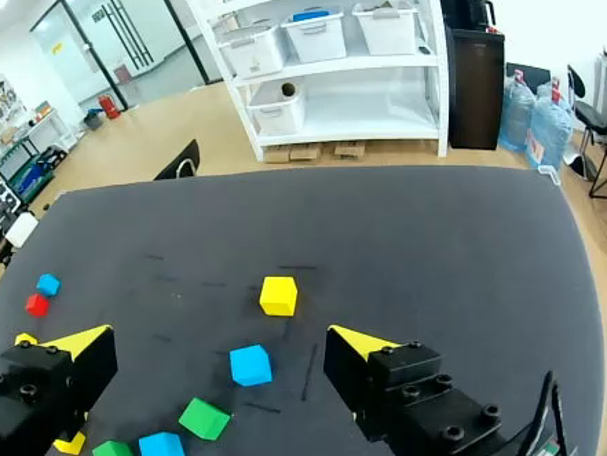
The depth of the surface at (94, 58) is 300.1 centimeters.
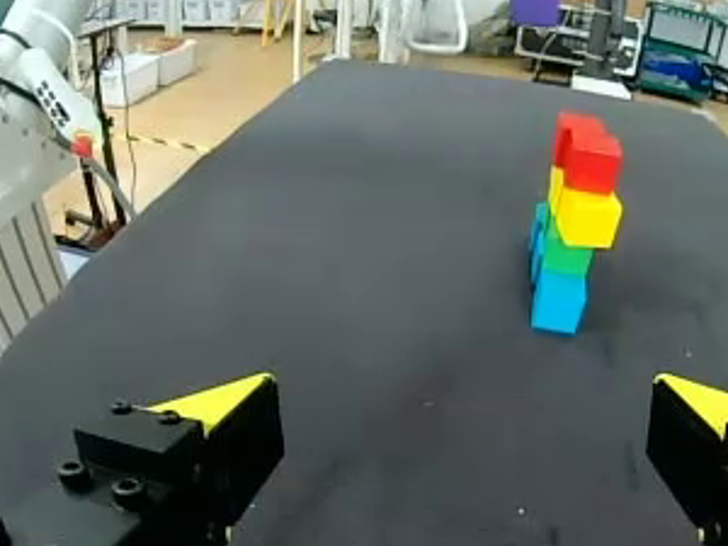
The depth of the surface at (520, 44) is 354.2 centimeters.
